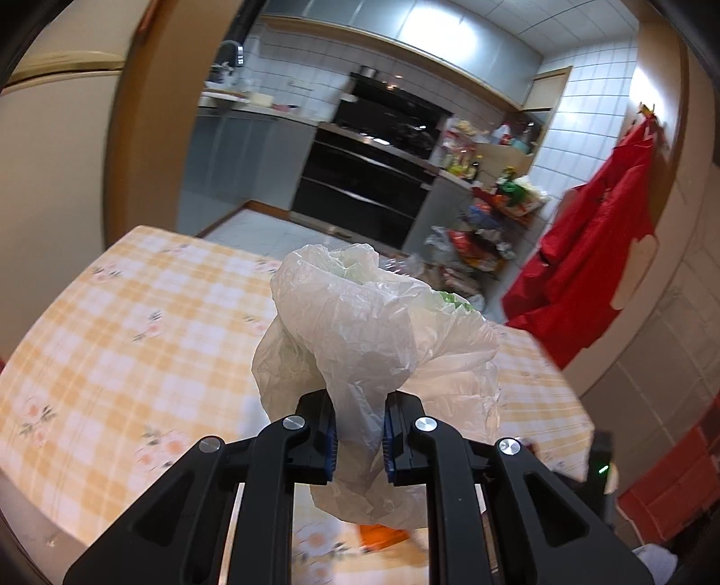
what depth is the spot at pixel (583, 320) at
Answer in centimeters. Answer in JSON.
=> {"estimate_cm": 65.0}
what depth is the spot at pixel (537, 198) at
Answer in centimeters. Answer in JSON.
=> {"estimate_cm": 117.3}
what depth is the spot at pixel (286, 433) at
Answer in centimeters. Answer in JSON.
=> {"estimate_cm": 7.1}
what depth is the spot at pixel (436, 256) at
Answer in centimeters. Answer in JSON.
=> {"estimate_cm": 161.2}
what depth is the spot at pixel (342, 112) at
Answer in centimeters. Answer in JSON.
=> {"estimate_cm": 189.8}
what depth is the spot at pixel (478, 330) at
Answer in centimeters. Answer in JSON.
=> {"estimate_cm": 12.3}
